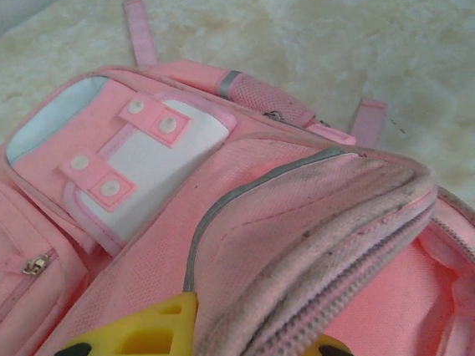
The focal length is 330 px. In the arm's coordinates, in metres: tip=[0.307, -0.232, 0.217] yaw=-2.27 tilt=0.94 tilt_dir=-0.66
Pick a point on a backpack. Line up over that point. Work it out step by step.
Backpack: at (155, 185)
Spot straight below the gripper: (216, 344)
Offset right in the picture ≈ -0.036 m
Offset up in the picture ≈ 0.088 m
Picture right, in the arm's axes = (cos(yaw), sin(yaw)) = (cos(-2.27), sin(-2.27)) = (-0.644, -0.765)
Picture up, in the arm's axes = (-sin(yaw), cos(yaw)) = (0.765, -0.644)
Move = offset right × picture right + offset up × picture up = -0.036 × (-0.644, -0.765) + 0.088 × (0.765, -0.644) = (0.091, -0.029) m
New position = tip + move = (0.307, -0.232) + (0.091, -0.029) = (0.398, -0.261) m
Distance to move = √(0.091² + (-0.029)²) = 0.096 m
Already lined up (within 0.02 m)? 0.096 ≥ 0.02, so no
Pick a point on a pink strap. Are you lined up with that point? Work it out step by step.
Pink strap: at (366, 129)
Spot straight below the gripper: (216, 344)
Offset right in the picture ≈ 0.163 m
Offset up in the picture ≈ 0.206 m
Picture right, in the arm's axes = (cos(yaw), sin(yaw)) = (cos(-2.27), sin(-2.27)) = (-0.644, -0.765)
Picture up, in the arm's axes = (-sin(yaw), cos(yaw)) = (0.765, -0.644)
Move = offset right × picture right + offset up × picture up = 0.163 × (-0.644, -0.765) + 0.206 × (0.765, -0.644) = (0.053, -0.257) m
New position = tip + move = (0.307, -0.232) + (0.053, -0.257) = (0.360, -0.489) m
Distance to move = √(0.053² + (-0.257)²) = 0.262 m
Lined up (within 0.02 m)? 0.262 ≥ 0.02, so no
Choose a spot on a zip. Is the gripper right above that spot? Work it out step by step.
Zip: at (33, 267)
Spot straight below the gripper: (216, 344)
Offset right in the picture ≈ -0.116 m
Offset up in the picture ≈ 0.040 m
Picture right, in the arm's axes = (cos(yaw), sin(yaw)) = (cos(-2.27), sin(-2.27)) = (-0.644, -0.765)
Picture up, in the arm's axes = (-sin(yaw), cos(yaw)) = (0.765, -0.644)
Move = offset right × picture right + offset up × picture up = -0.116 × (-0.644, -0.765) + 0.040 × (0.765, -0.644) = (0.105, 0.063) m
New position = tip + move = (0.307, -0.232) + (0.105, 0.063) = (0.412, -0.169) m
Distance to move = √(0.105² + 0.063²) = 0.122 m
Lined up (within 0.02 m)? 0.122 ≥ 0.02, so no
